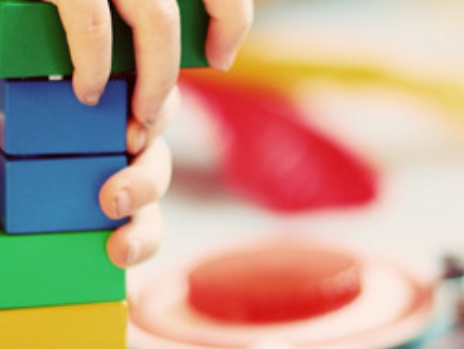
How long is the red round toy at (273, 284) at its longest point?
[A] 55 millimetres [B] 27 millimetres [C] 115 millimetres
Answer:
A
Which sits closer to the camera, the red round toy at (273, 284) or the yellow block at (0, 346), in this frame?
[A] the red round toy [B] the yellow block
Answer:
B
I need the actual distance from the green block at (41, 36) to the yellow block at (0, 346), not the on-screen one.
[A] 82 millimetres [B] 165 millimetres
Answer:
A
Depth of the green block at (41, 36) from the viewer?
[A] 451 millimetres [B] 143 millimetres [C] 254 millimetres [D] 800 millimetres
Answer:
A
